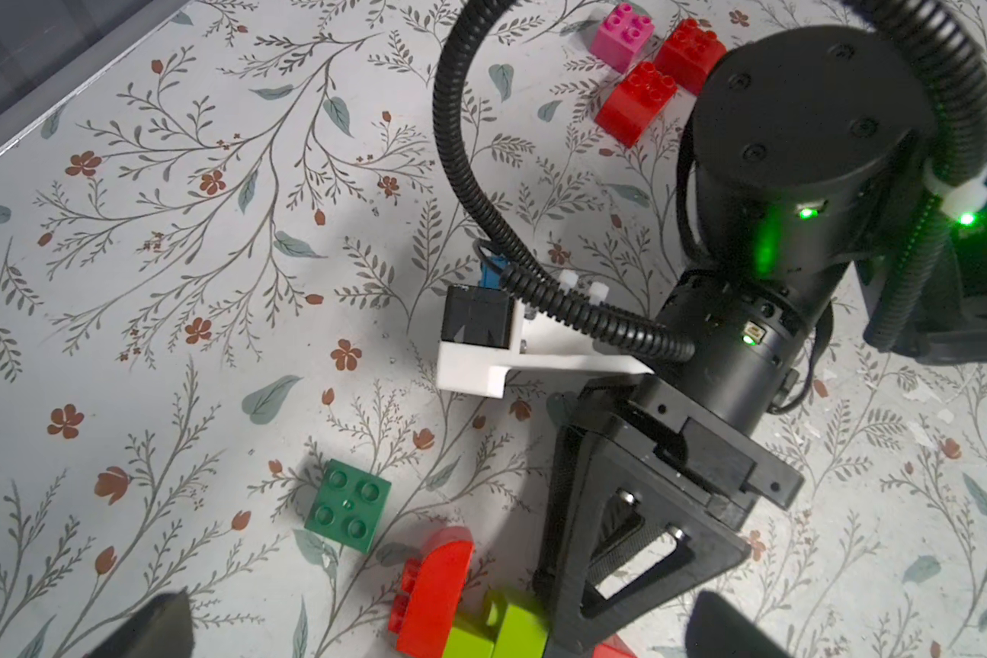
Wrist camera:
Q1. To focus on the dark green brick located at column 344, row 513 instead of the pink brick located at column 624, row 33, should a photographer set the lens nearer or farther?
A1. Nearer.

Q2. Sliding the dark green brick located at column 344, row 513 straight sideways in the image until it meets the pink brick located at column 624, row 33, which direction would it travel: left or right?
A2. Right.

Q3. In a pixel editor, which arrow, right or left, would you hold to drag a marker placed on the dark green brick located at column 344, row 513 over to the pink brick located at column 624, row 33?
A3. Right.

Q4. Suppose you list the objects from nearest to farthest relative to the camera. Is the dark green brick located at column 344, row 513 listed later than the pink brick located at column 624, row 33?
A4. No.

